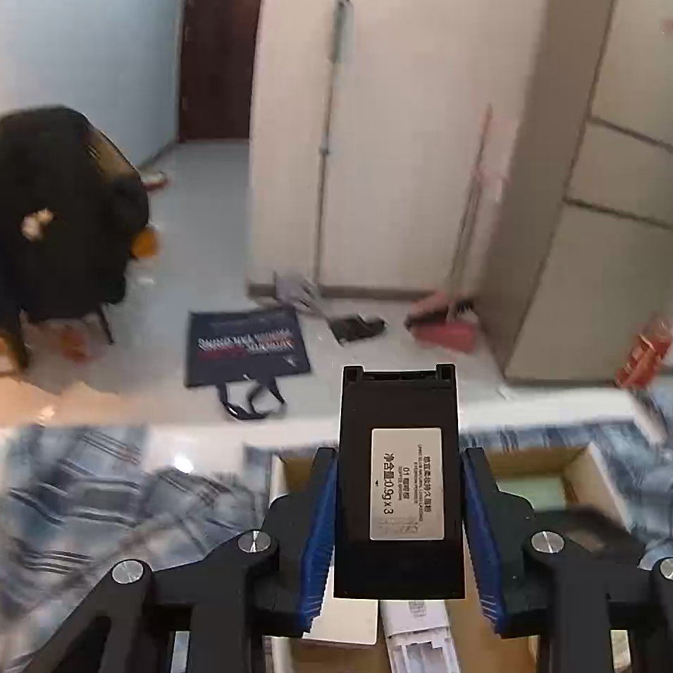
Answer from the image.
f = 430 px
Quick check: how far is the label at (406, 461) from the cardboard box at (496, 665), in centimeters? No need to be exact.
Approximately 21 cm.
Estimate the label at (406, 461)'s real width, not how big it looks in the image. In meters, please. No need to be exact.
The label at (406, 461): about 0.02 m.
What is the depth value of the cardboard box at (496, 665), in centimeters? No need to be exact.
21 cm.
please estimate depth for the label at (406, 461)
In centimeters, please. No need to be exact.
It's roughly 11 cm from the lens.
